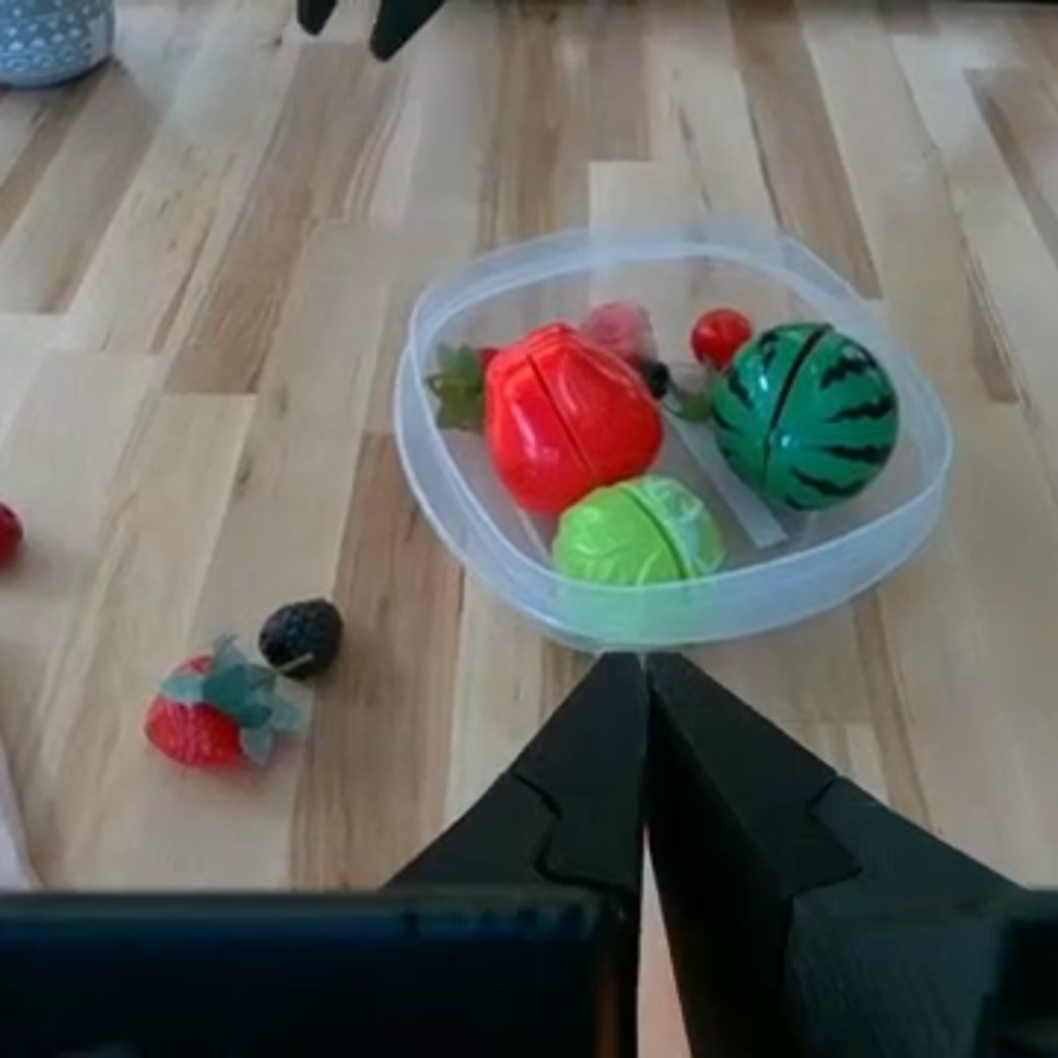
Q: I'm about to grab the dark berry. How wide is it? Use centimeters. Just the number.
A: 2.5
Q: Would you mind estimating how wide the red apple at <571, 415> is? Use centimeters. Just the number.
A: 5.4
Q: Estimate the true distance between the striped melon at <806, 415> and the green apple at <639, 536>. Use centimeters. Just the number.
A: 6.7
